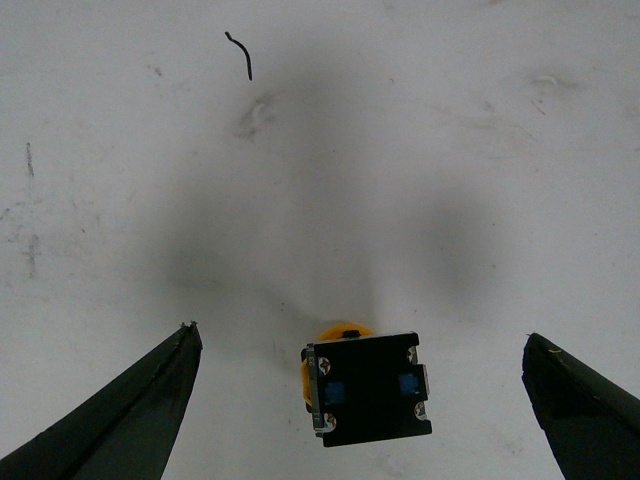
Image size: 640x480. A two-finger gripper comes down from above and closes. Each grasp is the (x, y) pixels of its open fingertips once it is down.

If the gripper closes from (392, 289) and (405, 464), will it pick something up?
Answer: Yes

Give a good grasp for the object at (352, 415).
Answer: [[272, 387], [433, 369]]

